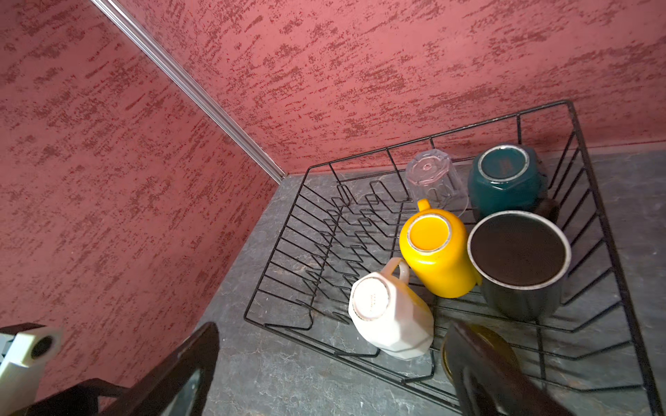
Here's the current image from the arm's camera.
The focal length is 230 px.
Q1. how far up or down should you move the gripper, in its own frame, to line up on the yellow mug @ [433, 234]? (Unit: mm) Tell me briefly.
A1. Shift 71 mm down.

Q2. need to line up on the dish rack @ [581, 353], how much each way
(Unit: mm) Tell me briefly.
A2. I'd say 270 mm right and 158 mm down.

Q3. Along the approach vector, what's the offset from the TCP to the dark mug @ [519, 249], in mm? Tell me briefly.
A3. Roughly 120 mm.

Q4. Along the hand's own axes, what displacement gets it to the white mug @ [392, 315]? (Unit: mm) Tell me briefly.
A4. You'd move 69 mm right, 123 mm down and 107 mm forward.

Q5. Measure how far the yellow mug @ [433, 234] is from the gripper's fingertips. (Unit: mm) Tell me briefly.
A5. Around 225 mm to the yellow mug @ [433, 234].

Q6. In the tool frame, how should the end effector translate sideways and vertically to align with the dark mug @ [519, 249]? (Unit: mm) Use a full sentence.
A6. It's 187 mm right and 53 mm down in the gripper's frame.

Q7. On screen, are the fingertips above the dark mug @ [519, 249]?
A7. No.

